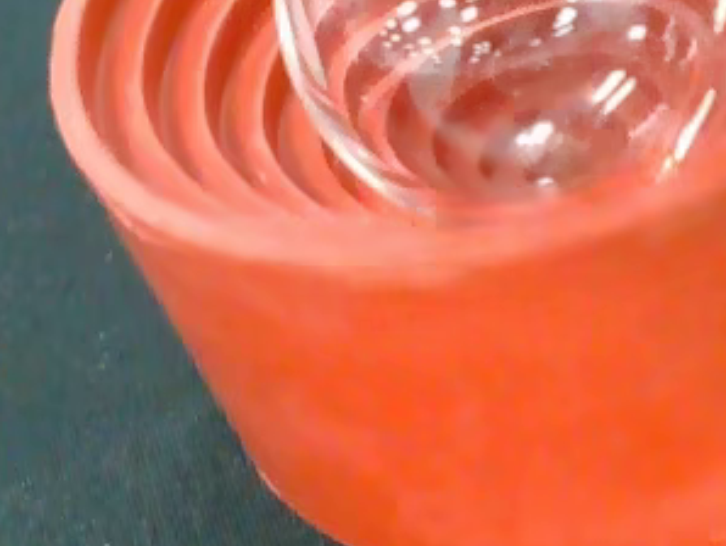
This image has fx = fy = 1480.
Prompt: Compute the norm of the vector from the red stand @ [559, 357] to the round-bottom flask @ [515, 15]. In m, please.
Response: About 0.04 m

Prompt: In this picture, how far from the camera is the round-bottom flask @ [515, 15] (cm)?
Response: About 15 cm

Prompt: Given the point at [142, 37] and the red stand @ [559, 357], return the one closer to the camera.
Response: The red stand @ [559, 357]

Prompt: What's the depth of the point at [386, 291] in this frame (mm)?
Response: About 124 mm

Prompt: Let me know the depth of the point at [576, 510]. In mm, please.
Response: About 144 mm

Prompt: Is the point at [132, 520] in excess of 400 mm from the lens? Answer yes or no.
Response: No

